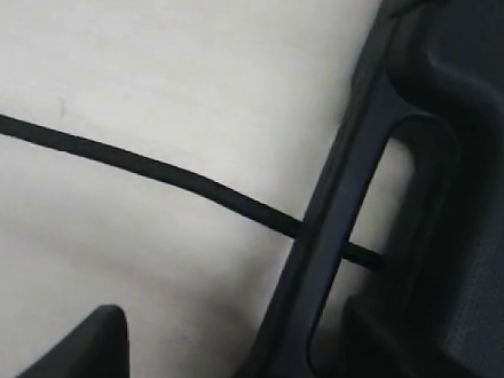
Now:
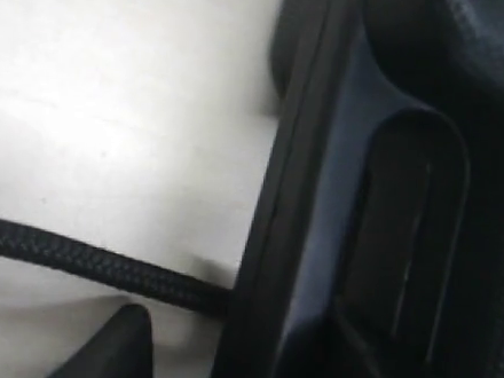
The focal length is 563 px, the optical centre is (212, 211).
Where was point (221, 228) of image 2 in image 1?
[311, 189]
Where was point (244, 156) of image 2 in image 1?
[330, 146]
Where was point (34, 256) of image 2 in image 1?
[202, 190]
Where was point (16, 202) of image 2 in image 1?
[195, 162]
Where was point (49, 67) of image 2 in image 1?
[218, 90]
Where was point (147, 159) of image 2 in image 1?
[268, 144]
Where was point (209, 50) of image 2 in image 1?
[311, 81]
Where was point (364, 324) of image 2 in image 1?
on the gripper
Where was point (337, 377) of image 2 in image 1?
on the gripper
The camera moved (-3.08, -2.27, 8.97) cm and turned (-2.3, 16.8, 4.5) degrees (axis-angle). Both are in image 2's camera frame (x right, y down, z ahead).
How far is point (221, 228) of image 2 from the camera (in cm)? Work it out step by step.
In image 1: (311, 189)
Lens distortion: small
Corrected for the turn = (311, 189) rotated by (2.3, -16.8, -4.5) degrees = (142, 165)
Parallax in x = 142 - 221 = -79 px
Pixels from centre = 142 - 212 = -70 px
Depth = (focal length * move right - pixels from centre * move ahead) / parallax = (563 * (-3.08) - (-70) * 8.97) / (-79) = (-1734.04 - (-627.9)) / (-79) = -1106.14 / (-79) = 14.0 cm
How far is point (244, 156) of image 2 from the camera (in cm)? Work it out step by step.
In image 1: (330, 146)
Lens distortion: small
Corrected for the turn = (330, 146) rotated by (2.3, -16.8, -4.5) degrees = (157, 122)
Parallax in x = 157 - 244 = -87 px
Pixels from centre = 157 - 212 = -55 px
Depth = (focal length * move right - pixels from centre * move ahead) / parallax = (563 * (-3.08) - (-55) * 8.97) / (-87) = (-1734.04 - (-493.35)) / (-87) = -1240.69 / (-87) = 14.3 cm
